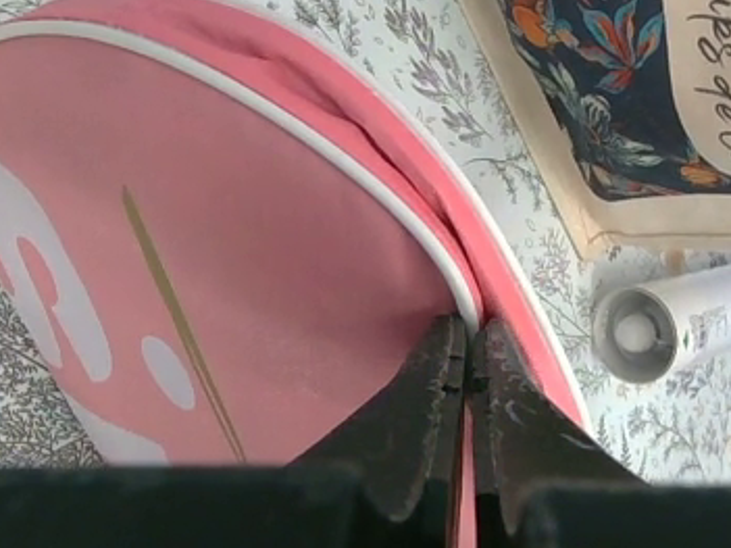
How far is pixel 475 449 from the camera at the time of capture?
89mm

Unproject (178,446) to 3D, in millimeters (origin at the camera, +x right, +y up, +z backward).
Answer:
(-51, -47, -235)

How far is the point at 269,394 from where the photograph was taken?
187 mm

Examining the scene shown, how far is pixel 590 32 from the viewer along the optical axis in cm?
36.7

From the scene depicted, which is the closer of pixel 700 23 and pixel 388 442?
pixel 388 442

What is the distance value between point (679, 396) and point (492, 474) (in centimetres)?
62.0

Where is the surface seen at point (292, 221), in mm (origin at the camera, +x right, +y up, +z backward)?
(-13, 10, -153)

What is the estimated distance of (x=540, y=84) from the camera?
47.3cm

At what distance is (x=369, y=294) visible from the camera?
153mm

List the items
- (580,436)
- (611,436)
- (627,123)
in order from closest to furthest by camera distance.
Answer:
(580,436) → (627,123) → (611,436)

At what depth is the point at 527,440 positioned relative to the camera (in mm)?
89

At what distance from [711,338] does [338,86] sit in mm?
471

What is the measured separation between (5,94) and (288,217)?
76 millimetres

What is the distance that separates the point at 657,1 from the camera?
1.092ft

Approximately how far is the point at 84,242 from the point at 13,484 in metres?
0.17

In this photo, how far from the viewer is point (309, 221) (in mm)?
151

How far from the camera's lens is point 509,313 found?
0.14 meters

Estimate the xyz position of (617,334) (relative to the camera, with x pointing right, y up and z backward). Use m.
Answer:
(0.175, -0.042, -0.548)

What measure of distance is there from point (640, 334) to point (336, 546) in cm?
53.4

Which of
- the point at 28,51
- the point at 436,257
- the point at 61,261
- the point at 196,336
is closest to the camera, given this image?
the point at 436,257

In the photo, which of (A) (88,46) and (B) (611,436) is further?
(B) (611,436)

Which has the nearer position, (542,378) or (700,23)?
(542,378)

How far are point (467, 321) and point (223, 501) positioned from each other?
0.11 m
